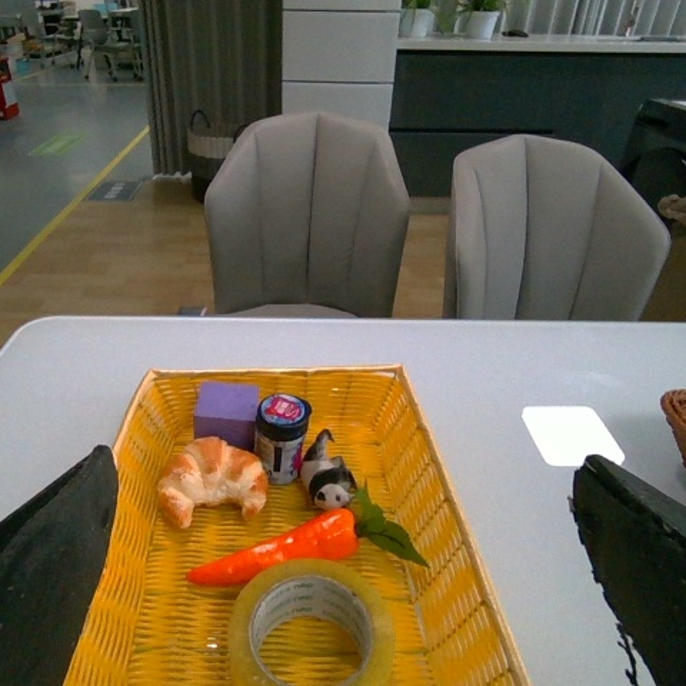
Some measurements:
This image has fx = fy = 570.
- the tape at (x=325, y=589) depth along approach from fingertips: 0.19 m
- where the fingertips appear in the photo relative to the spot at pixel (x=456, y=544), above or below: above
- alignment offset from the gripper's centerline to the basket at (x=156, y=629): left: 0.11 m / down: 0.32 m
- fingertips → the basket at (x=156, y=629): 0.38 m
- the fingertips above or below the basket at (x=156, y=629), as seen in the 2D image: above
